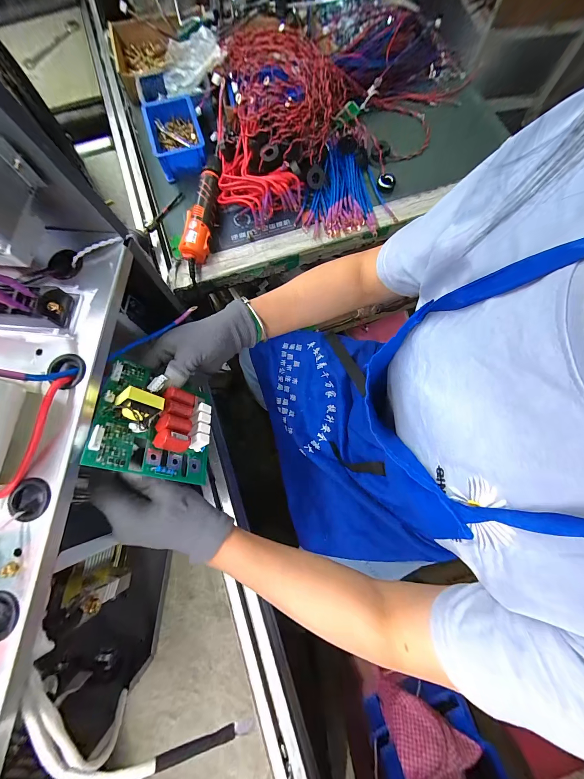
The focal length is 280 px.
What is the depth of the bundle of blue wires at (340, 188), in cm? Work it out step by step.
Opposite edges: (345, 138), (345, 235)
Actual span across the view ≈ 19.2 cm
Span in pixels = 235 - 138 = 97 px
Depth = focal length * actual span / span in pixels = 280 * 19.2 / 97 = 55.4 cm
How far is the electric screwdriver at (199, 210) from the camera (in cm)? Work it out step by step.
Opposite edges: (213, 155), (191, 262)
Actual span across the view ≈ 20.7 cm
Span in pixels = sqrt((213 - 191)^2 + (262 - 155)^2) = 109 px
Depth = focal length * actual span / span in pixels = 280 * 20.7 / 109 = 53.2 cm
